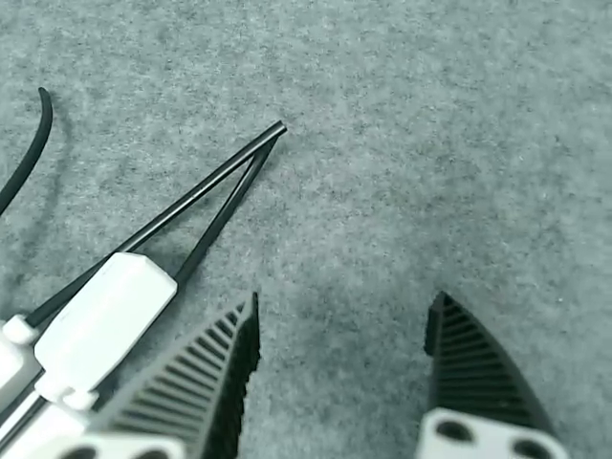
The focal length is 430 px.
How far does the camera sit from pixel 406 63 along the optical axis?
195mm

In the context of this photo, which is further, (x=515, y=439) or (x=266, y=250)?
(x=266, y=250)

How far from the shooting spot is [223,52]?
19.0 centimetres

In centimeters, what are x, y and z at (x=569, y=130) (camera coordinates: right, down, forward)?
(12.0, -4.2, 19.2)

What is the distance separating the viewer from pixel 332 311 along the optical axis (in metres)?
0.166

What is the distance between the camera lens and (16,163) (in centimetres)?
17.6

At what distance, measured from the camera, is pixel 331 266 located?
0.555ft

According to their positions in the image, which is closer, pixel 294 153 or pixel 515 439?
pixel 515 439

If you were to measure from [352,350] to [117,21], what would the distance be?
171 mm

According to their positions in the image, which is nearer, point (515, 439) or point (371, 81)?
point (515, 439)

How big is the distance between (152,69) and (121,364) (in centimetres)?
12.1

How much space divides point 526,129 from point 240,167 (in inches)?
4.94

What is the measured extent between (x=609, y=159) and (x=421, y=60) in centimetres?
9.2

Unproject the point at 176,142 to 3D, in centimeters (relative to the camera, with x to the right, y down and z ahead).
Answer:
(-5.0, -3.5, 18.1)

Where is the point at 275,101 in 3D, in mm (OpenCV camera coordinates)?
(-9, -54, 186)

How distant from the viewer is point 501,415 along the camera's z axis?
0.271ft

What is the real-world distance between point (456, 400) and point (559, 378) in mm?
111

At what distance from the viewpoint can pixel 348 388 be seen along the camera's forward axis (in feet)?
0.532

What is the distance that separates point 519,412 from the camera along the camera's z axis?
0.083 meters

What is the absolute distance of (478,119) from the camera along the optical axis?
0.191 meters

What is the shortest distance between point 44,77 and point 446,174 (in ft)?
0.573
